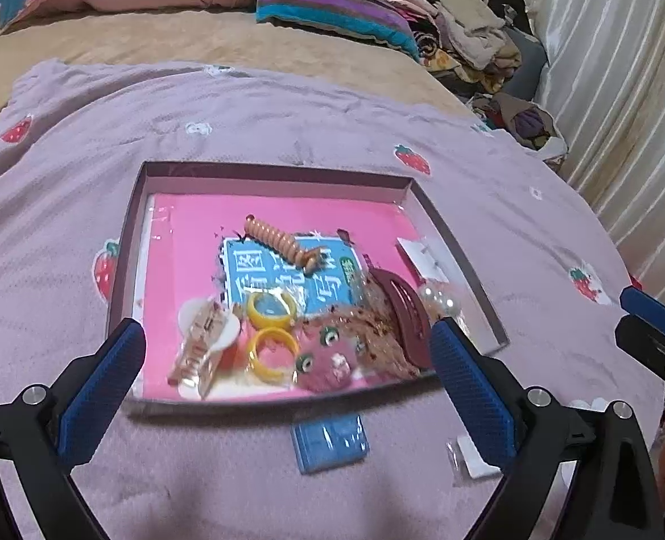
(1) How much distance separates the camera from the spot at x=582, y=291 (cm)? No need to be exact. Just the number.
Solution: 44
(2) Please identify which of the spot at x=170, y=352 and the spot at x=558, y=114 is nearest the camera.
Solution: spot at x=170, y=352
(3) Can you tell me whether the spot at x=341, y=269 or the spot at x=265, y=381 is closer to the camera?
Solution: spot at x=265, y=381
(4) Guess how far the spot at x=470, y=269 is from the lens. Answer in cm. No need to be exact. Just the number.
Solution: 33
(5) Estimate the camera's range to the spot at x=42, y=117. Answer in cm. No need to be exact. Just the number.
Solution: 30
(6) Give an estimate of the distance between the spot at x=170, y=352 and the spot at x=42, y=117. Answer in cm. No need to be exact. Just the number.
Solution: 36
